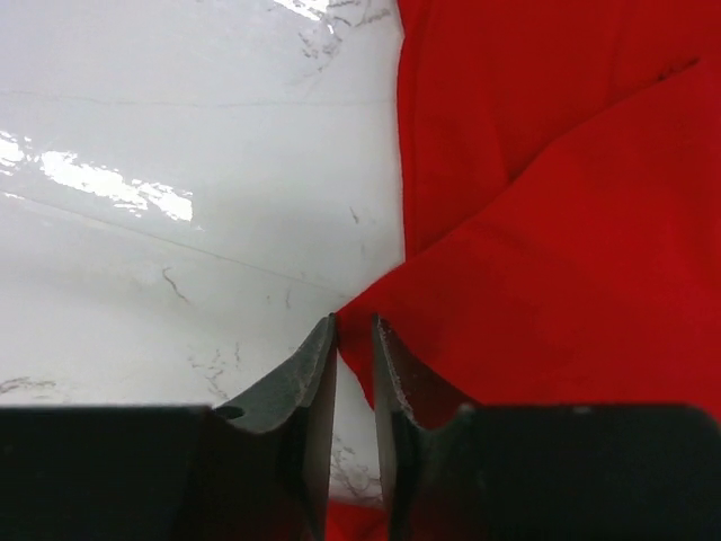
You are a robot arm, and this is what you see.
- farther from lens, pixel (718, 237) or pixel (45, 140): pixel (718, 237)
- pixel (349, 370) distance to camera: 159 mm
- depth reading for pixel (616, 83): 143 mm
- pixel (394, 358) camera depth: 108 mm
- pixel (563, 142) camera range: 144 mm
